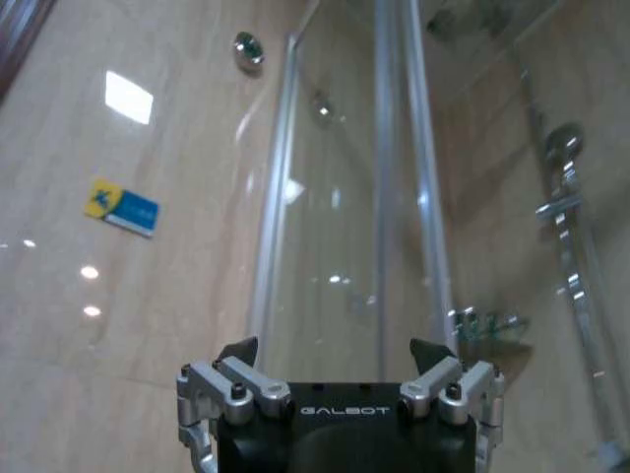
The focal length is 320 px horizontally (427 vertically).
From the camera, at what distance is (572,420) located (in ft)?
2.802

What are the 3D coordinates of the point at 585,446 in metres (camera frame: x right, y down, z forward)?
(0.690, 0.405, 0.820)

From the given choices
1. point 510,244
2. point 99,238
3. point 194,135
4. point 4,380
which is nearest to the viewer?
point 4,380

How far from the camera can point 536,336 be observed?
0.968 metres

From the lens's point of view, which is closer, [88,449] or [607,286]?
[88,449]

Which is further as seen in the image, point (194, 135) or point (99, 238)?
point (194, 135)

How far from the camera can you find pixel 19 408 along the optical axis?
468mm

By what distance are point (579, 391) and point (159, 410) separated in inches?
40.84

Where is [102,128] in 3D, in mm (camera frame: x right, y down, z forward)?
(-443, -169, 648)

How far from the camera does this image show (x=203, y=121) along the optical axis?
2.549 feet

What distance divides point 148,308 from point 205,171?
0.875 feet

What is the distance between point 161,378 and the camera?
57.5cm

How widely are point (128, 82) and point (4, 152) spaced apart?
0.810ft

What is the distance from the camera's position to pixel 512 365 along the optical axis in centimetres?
100.1

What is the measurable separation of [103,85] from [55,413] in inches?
19.27

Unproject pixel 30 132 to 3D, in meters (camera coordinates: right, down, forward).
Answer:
(-0.532, -0.146, 0.581)

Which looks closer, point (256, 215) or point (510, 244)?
point (256, 215)

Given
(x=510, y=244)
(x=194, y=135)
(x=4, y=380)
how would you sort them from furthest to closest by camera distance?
(x=510, y=244), (x=194, y=135), (x=4, y=380)

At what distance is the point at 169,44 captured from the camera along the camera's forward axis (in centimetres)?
78.2

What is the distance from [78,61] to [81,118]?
4.02 inches

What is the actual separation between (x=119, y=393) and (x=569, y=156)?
1.298 meters

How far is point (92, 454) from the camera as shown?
1.621 feet

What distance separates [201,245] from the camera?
0.687m
